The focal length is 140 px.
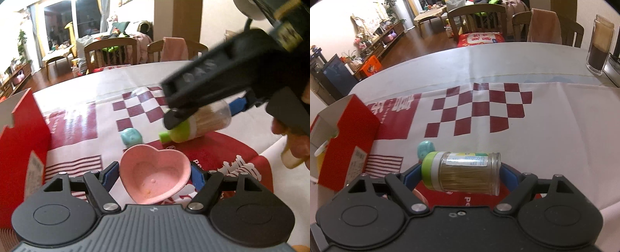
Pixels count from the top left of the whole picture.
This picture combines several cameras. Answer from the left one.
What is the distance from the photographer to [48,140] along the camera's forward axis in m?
0.23

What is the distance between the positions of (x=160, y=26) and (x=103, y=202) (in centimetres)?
216.7

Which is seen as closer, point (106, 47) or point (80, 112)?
point (80, 112)

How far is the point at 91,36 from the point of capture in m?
1.89

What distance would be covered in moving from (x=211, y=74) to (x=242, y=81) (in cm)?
3.0

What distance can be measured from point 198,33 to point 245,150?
2416 millimetres

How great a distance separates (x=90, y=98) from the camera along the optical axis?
1.132ft

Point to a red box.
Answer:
(21, 135)

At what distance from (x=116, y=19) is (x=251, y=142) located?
4732 millimetres

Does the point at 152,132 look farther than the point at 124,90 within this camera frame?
No

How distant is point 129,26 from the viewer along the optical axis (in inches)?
72.58

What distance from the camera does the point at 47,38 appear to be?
112.33 inches

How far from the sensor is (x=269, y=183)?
0.530 ft

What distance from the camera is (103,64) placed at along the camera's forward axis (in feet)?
5.07

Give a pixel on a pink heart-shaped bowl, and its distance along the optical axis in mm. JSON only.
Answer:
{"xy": [155, 174], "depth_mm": 149}

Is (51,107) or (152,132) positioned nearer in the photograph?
(152,132)

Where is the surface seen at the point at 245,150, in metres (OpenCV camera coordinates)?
(0.160, 0.037, 0.216)

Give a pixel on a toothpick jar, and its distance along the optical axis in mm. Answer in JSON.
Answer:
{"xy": [201, 124], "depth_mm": 154}

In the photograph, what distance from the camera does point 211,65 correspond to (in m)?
0.07

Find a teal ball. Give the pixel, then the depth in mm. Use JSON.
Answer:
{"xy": [130, 136], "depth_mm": 219}

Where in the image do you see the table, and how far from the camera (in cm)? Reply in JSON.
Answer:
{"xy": [116, 81], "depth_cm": 41.0}

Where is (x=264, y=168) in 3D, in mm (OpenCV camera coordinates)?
(177, 62, 178)
